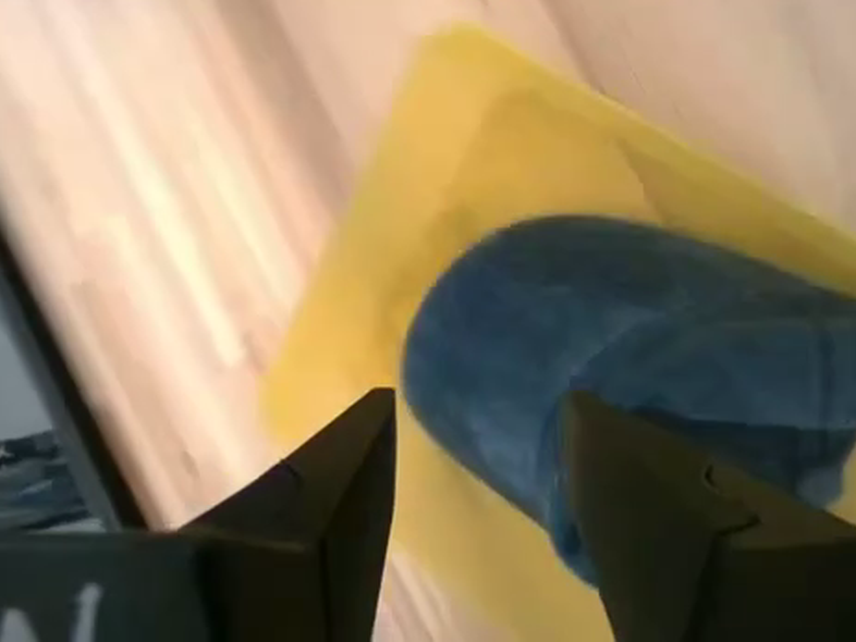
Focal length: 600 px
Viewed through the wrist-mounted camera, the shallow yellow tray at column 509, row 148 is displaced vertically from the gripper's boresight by thirty-four millimetres up.
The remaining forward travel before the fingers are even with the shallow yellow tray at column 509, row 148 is one hundred seventy-six millimetres.
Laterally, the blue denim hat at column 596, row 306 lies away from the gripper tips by forty-seven millimetres to the right.
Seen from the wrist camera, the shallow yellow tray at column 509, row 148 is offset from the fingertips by twenty-six millimetres to the right.
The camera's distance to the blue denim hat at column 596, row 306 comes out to two hundred three millimetres.
